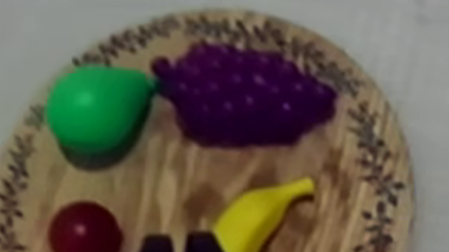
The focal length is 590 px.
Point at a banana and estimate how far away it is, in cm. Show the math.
Position in the image: (260, 220)
Edges: (237, 198), (277, 229)
Apparent size = √((277 − 237)² + (229 − 198)²) = 51 px
Physical size ≈ 3.5 cm
Depth = focal length × physical size / apparent size = 590 × 3.5 / 51 = 40.5 cm
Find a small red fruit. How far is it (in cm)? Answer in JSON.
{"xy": [86, 235], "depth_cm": 40.3}
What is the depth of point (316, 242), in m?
0.397
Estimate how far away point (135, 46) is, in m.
0.506
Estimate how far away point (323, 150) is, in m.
0.423
